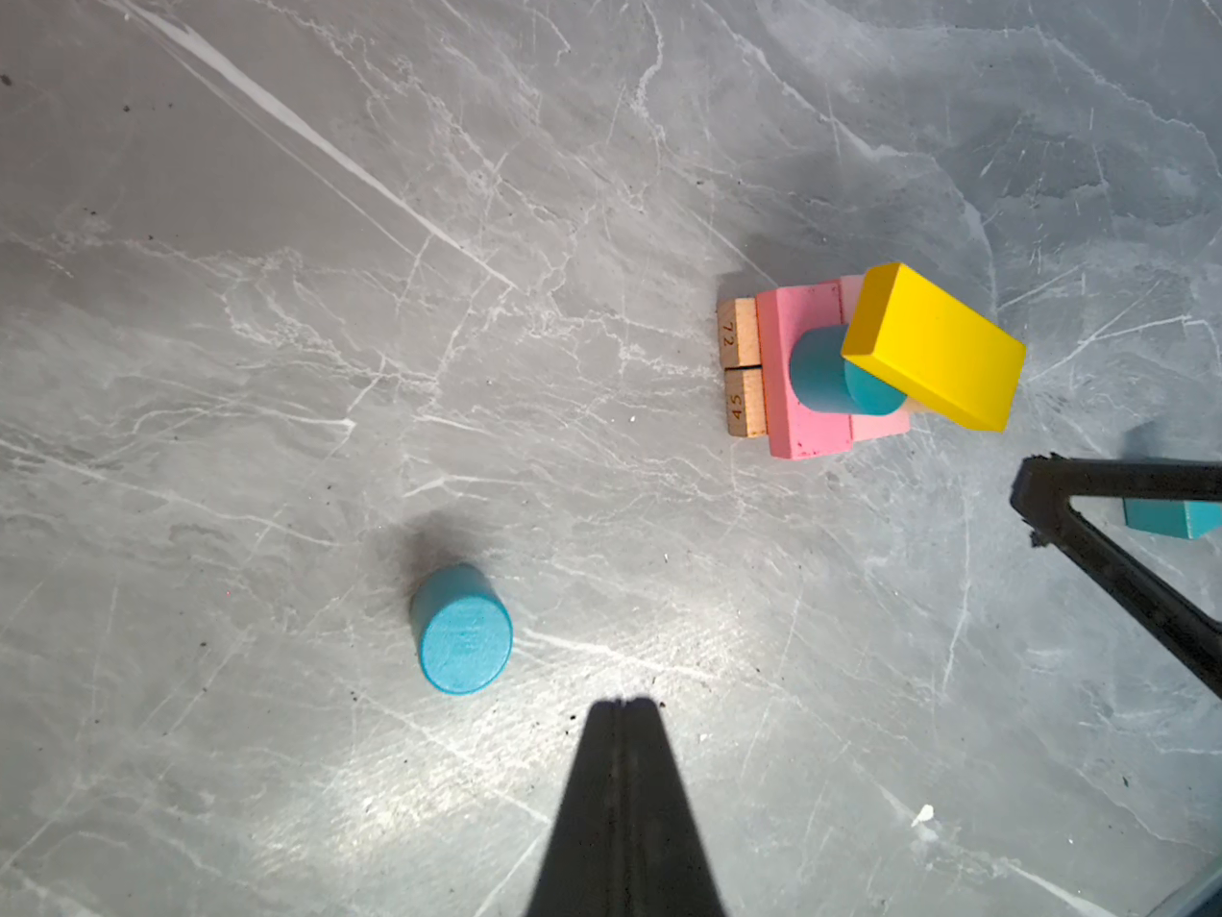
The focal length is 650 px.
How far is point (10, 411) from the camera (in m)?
0.180
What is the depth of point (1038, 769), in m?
0.326
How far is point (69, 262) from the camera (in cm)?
18.6
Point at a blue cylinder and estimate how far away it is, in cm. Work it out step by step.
Position in the image: (458, 612)
Opposite edges: (416, 638), (510, 620)
Apparent span = sqrt((510 - 416)^2 + (638 - 620)^2) = 96 px
True span ≈ 2.8 cm
Distance = focal length * true span / apparent span = 650 * 2.8 / 96 = 19.0 cm
